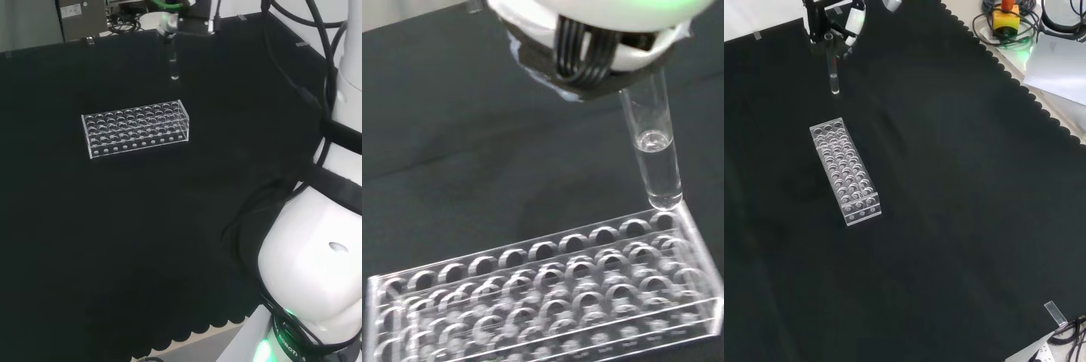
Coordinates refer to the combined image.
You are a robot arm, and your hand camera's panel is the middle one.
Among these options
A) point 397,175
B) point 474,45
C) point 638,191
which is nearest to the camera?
point 638,191

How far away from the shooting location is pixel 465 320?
39.4 centimetres

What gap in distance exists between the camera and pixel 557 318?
1.244 feet

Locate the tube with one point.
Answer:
(657, 147)

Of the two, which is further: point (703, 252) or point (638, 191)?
point (638, 191)

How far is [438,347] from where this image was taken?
1.259ft

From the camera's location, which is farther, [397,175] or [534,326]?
[397,175]

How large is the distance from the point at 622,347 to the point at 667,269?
7.4cm

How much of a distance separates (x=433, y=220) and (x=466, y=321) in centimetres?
12.4

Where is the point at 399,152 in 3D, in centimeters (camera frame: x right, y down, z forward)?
(-16.9, -3.4, 55.1)

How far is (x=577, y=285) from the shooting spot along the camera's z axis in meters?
0.392

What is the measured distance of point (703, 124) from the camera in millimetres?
486

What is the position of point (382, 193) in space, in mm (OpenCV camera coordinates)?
(-176, 14, 514)

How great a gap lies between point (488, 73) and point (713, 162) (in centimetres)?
31.4

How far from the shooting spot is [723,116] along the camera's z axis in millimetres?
487

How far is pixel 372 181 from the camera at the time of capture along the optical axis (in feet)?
1.735

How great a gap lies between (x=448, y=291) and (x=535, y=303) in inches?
3.04

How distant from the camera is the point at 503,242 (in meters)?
0.444
